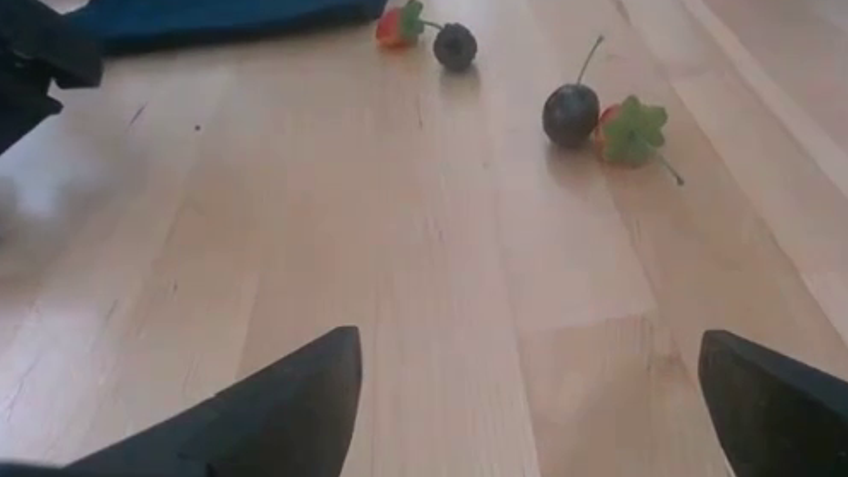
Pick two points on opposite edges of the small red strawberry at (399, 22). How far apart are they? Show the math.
Physical span ≈ 2.6 cm
Edges: (378, 22), (423, 22)
Span in pixels = 423 - 378 = 45 px
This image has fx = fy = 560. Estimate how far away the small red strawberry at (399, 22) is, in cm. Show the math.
Distance from the camera = focal length × physical span / span in pixels = 560 × 2.6 / 45 = 32.4 cm
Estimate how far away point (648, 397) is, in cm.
15.8
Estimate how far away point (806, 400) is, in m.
0.077
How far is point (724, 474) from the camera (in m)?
0.141
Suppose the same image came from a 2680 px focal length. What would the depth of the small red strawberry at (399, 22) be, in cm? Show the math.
Distance from the camera = focal length × physical span / span in pixels = 2680 × 2.6 / 45 = 154.8 cm
